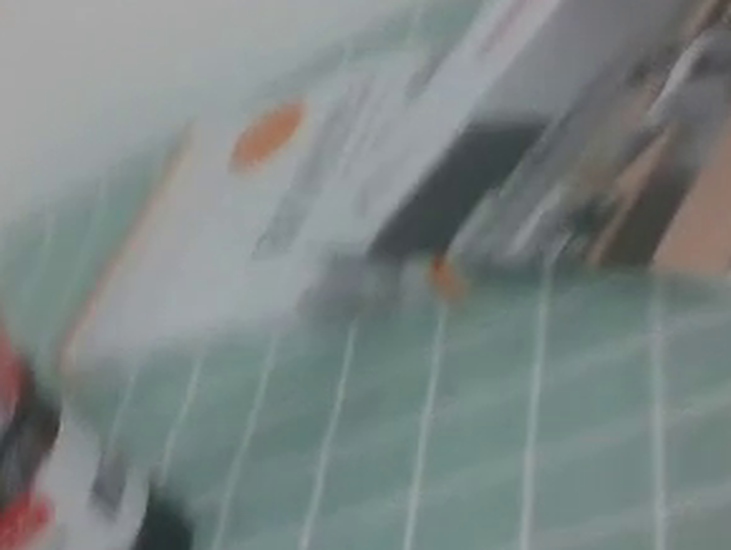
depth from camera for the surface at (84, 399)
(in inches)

around 30.2 in

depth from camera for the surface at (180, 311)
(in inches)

around 28.6 in

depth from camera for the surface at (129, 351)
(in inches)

around 29.8 in

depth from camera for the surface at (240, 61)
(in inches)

around 34.9 in

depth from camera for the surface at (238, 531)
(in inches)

around 23.6 in

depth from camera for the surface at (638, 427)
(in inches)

around 19.5 in

